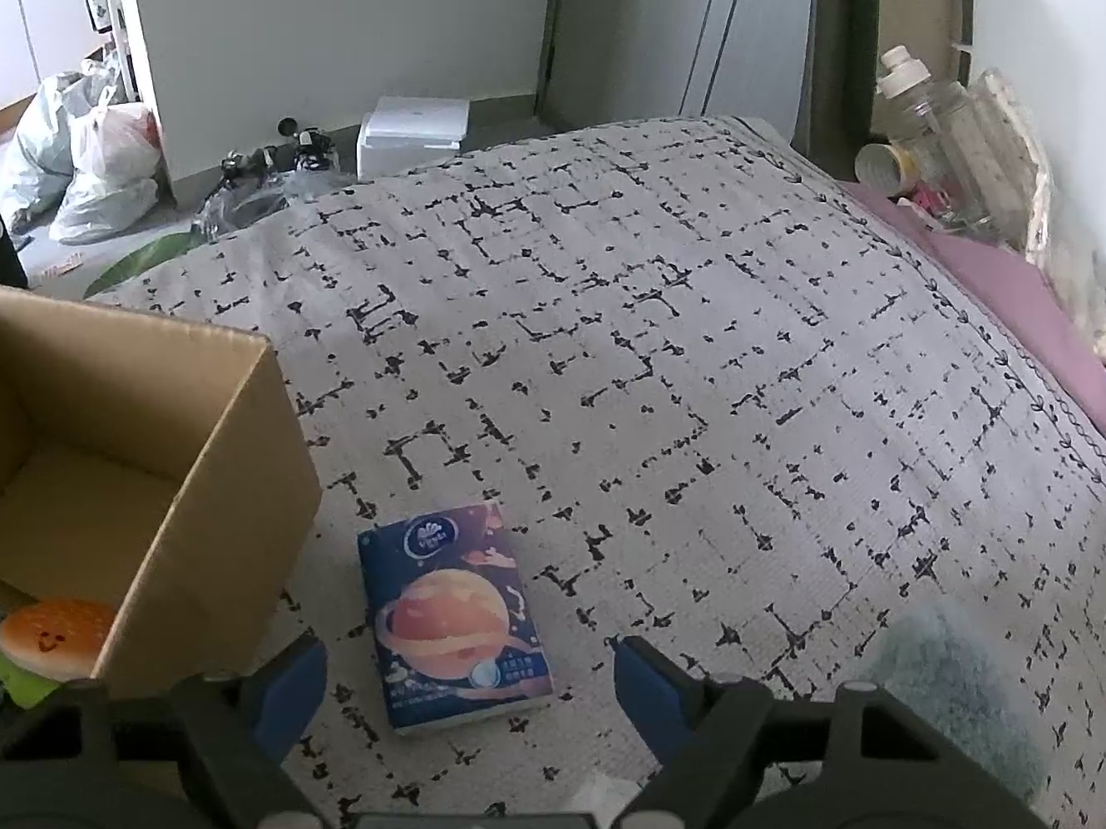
1. Give me the depth of the blue tissue pack at (447,606). Use cm. Answer in JSON.
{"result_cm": 19.2}
2. To pick up the blue tissue pack at (447,606), how wide is it across? Use cm. Answer in JSON.
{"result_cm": 4.9}
